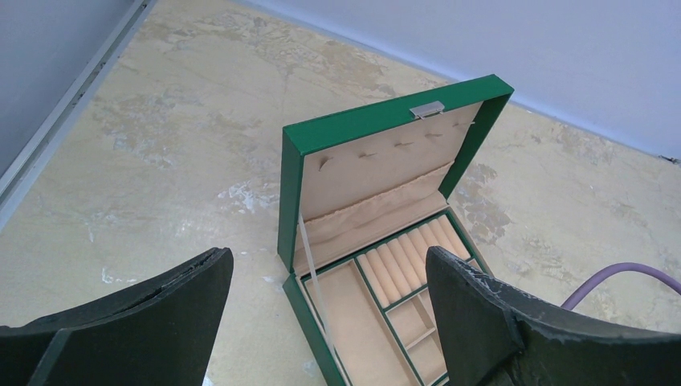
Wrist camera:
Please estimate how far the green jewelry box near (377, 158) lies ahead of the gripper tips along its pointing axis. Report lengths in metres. 0.156 metres
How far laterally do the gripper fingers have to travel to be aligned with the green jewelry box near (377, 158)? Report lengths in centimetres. right: 3.6 centimetres
